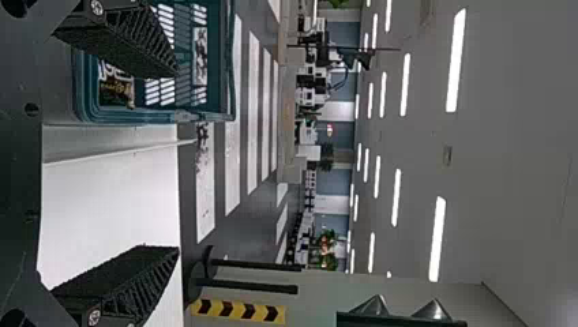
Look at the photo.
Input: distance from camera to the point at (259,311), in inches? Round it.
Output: Roughly 95 in.
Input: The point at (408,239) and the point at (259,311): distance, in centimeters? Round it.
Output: Somewhere around 384 cm.
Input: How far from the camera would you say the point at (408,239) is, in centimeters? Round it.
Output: The camera is 539 cm from the point at (408,239).
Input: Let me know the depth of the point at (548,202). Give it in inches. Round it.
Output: Maybe 84 in.
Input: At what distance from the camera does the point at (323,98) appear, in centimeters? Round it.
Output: Depth: 982 cm.
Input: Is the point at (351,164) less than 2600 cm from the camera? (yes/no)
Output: yes
